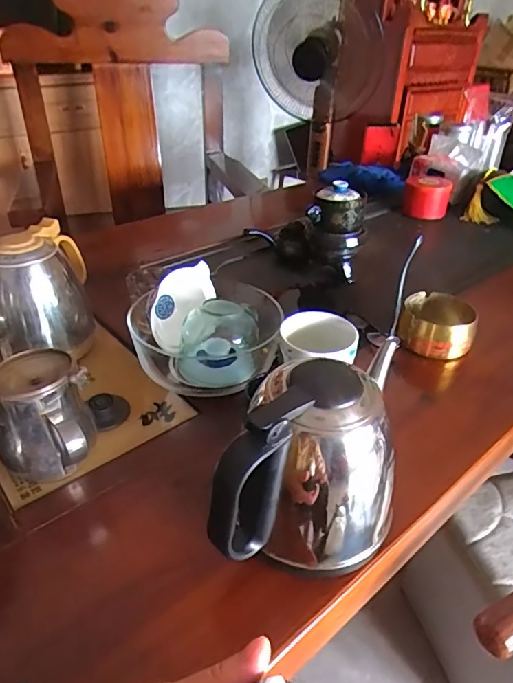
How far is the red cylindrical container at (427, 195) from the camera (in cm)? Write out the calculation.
Opposite edges: (403, 197), (450, 197)
Actual size ≈ 11.0 cm
Apparent size = 450 − 403 = 47 px
Focal length ≈ 480 px
Depth = focal length × actual size / apparent size = 480 × 11.0 / 47 = 112.3 cm
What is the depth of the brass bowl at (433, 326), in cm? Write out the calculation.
Opposite edges: (397, 326), (477, 326)
Actual size ≈ 10.7 cm
Apparent size = 477 − 397 = 80 px
Depth = focal length × actual size / apparent size = 480 × 10.7 / 80 = 64.2 cm
